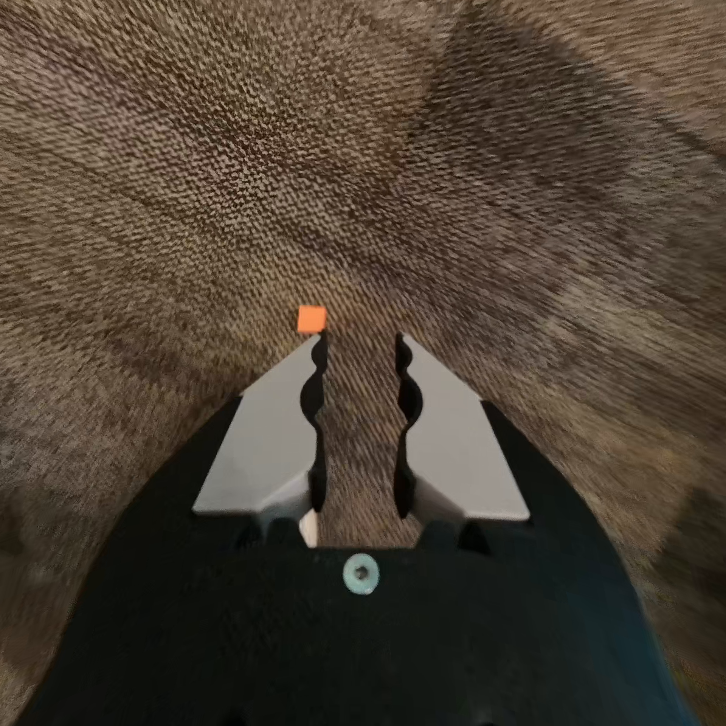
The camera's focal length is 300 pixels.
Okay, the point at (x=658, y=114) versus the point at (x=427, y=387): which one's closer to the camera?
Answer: The point at (x=427, y=387)
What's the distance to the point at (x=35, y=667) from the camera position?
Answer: Around 356 millimetres
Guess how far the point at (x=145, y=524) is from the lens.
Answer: Around 60 millimetres
